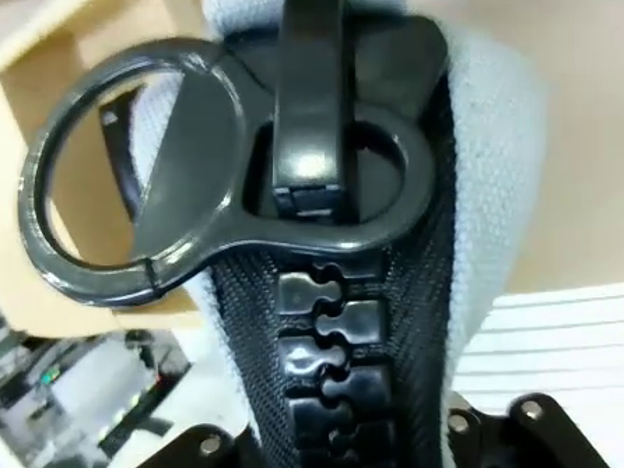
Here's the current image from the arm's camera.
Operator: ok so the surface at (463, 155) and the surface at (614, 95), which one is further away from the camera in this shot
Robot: It would be the surface at (614, 95).
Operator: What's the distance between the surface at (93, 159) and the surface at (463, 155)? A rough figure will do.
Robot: 38 cm or so.
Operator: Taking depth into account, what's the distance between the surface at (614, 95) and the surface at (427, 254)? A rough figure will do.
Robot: My estimate is 24 cm.
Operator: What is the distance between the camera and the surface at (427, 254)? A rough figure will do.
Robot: 7 cm or so.
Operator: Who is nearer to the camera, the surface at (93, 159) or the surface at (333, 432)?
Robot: Should be the surface at (333, 432).
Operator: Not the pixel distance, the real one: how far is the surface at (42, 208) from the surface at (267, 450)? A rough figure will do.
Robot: It comes to 6 cm.
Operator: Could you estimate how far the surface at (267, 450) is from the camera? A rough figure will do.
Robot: The surface at (267, 450) sits about 8 cm away.
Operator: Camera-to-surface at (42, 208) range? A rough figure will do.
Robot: It's about 8 cm away.
